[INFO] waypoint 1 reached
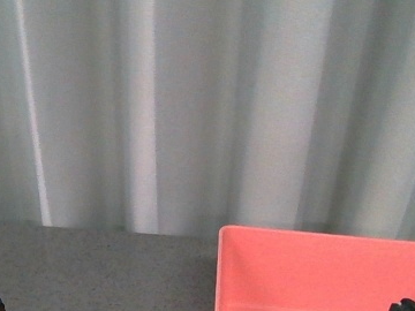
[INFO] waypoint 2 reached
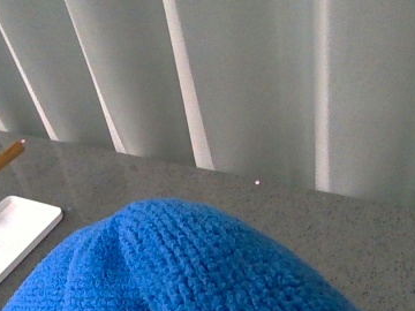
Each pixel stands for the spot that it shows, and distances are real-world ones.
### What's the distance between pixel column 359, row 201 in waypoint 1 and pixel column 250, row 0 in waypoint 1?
31.9cm

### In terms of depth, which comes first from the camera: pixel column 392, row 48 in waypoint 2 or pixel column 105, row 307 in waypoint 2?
pixel column 105, row 307 in waypoint 2

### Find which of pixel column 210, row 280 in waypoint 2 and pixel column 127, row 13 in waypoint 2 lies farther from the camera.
pixel column 127, row 13 in waypoint 2

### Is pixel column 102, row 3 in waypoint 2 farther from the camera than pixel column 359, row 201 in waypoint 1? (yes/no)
no

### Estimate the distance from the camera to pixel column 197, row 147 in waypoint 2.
60.7cm

